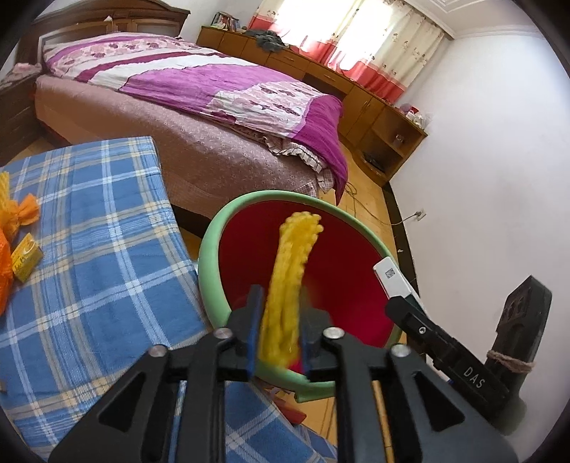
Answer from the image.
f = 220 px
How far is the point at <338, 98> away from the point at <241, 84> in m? 2.025 metres
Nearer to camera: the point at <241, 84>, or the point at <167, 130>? the point at <167, 130>
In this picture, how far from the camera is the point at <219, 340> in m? 0.071 metres
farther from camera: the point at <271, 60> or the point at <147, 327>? the point at <271, 60>
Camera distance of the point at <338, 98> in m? 2.315 metres
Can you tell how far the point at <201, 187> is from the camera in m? 0.623 metres
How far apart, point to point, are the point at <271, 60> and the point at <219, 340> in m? 3.071 metres
